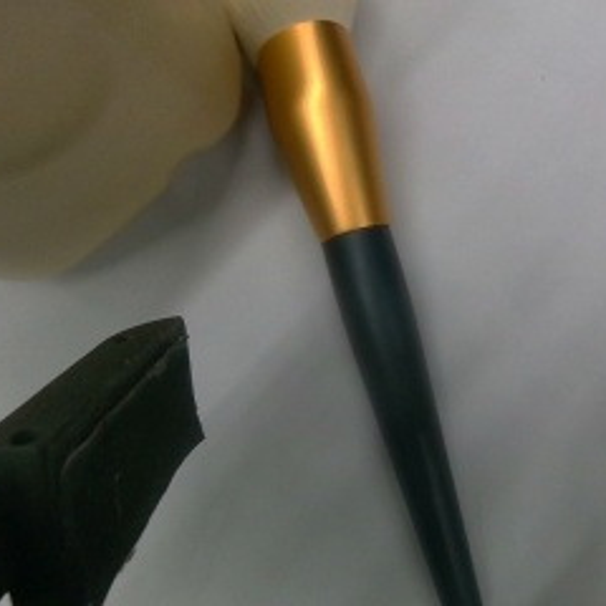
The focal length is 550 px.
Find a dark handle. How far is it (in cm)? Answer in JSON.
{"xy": [359, 251], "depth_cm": 12.3}
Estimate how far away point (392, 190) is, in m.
0.143
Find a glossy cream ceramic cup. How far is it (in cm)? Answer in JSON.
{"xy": [34, 107], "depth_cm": 8.5}
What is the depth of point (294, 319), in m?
0.139
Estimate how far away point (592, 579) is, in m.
0.134
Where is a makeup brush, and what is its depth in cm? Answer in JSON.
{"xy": [294, 34], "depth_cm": 12.0}
